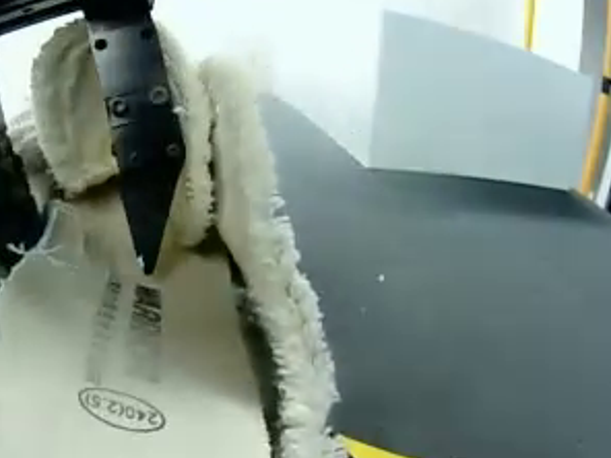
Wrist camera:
Quick sanity check: point (174, 1) more than 70 centimetres out from the camera? Answer: yes
Between point (250, 432) and point (508, 155), which is further from where the shot was taken? Answer: point (508, 155)
How far is point (254, 151) to point (168, 399)? [cm] Leave out the unit. Answer: 6.6
what is distance of point (254, 151) to the camera
[cm] Leave out the unit. Answer: 11.5
